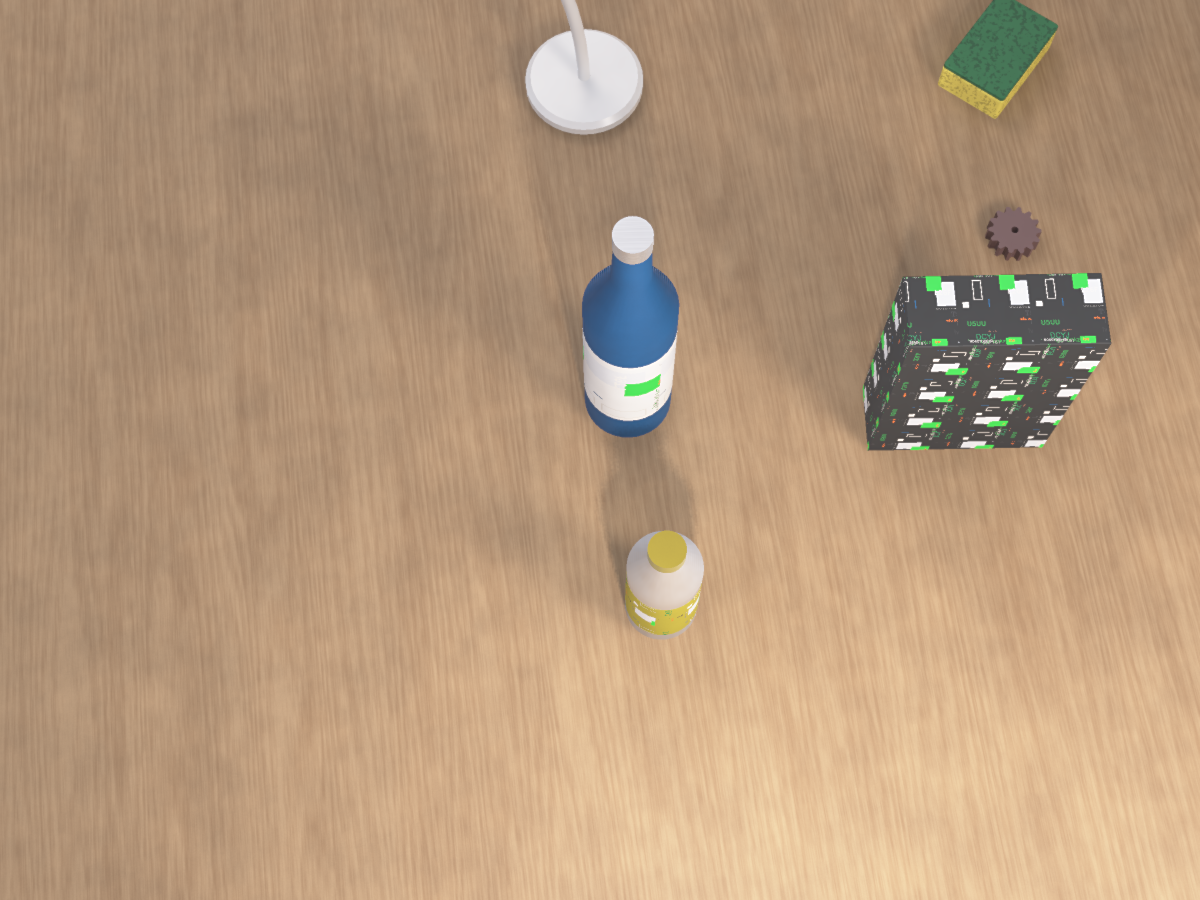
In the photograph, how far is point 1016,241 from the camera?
1.531 metres

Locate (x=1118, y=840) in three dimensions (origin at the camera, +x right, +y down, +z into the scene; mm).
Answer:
(415, 312, 1355)

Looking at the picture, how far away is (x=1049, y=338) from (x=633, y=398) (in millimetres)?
337

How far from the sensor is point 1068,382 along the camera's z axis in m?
1.341

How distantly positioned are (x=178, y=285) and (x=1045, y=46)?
83.4cm

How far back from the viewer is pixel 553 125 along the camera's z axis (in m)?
1.584

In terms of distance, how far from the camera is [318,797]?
1.369 metres

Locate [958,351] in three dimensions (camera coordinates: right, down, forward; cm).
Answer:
(27.1, -7.4, 128.0)

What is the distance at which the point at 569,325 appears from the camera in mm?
1519

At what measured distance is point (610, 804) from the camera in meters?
1.366

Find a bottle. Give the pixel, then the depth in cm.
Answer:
(629, 336), 129.7 cm

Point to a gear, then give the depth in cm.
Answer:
(1013, 233), 153.4 cm

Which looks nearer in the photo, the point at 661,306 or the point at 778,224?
the point at 661,306

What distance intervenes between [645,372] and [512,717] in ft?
0.998

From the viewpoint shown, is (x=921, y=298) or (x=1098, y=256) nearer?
(x=921, y=298)

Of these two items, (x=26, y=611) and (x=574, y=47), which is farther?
(x=574, y=47)

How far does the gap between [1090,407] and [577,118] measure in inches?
21.02

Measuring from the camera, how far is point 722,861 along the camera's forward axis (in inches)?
53.14

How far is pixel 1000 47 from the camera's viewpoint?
1580mm
